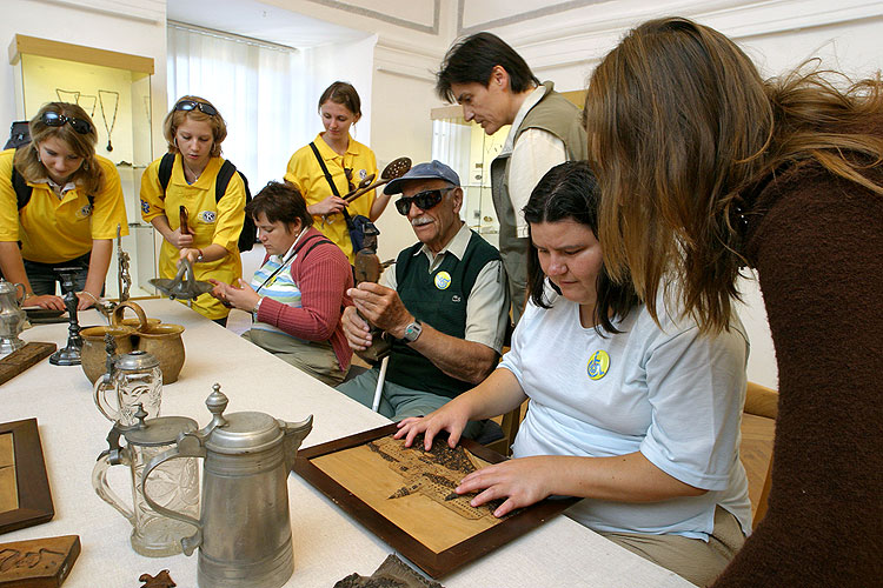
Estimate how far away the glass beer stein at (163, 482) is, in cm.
94.5
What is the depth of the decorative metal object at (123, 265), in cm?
219.7
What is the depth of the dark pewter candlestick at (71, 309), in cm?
194.6
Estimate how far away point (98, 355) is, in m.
1.63
